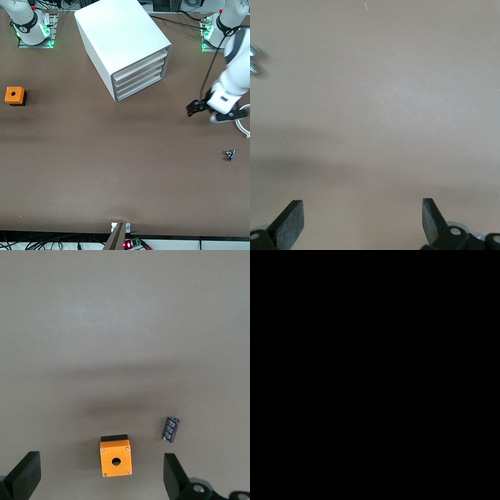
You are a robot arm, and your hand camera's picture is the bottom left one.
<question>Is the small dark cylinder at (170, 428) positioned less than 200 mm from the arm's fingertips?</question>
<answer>No</answer>
